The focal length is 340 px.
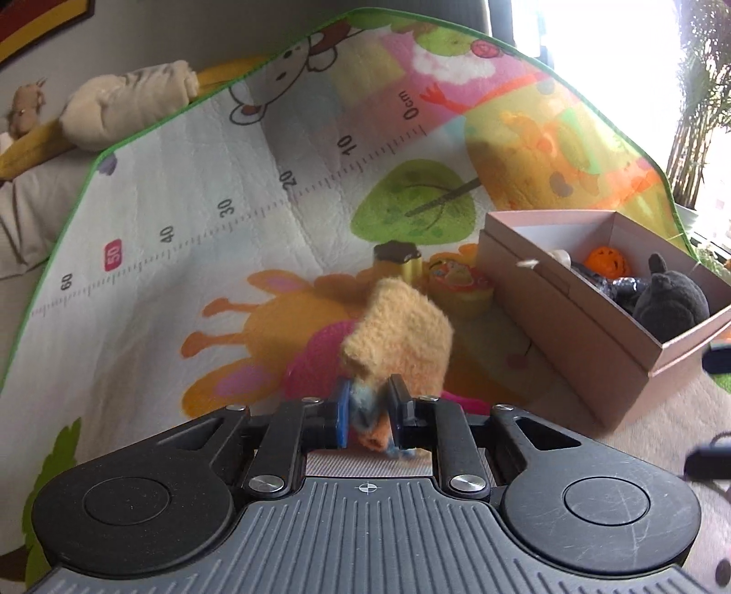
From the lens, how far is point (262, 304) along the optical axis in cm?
27.4

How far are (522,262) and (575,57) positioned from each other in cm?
290.7

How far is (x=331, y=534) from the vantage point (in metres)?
0.048

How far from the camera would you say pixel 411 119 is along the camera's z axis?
41.5 centimetres

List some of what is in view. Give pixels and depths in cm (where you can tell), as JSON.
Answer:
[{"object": "pink box", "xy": [570, 315], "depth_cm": 18.9}, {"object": "orange ball", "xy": [610, 261], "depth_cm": 29.7}, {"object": "colourful play mat", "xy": [182, 205], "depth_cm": 46.3}, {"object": "fuzzy orange cloth", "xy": [402, 333], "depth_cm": 15.8}, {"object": "dark plush toy", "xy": [672, 301]}]

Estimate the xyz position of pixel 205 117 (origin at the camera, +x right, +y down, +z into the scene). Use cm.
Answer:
(-28.3, -32.5, 49.5)

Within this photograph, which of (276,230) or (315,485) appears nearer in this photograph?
(315,485)

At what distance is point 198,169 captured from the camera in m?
0.479

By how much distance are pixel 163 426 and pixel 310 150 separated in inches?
16.52

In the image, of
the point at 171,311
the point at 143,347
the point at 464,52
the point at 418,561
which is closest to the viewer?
the point at 418,561

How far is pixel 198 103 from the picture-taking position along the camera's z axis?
0.500 m

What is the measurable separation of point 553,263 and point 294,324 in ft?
0.624

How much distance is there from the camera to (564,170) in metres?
0.385

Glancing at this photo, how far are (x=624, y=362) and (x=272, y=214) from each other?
435 millimetres

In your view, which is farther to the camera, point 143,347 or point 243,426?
point 143,347

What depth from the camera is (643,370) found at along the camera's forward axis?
13.2cm

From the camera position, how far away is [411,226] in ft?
1.364

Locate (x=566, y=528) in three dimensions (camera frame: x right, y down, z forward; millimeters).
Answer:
(36, 41, 43)
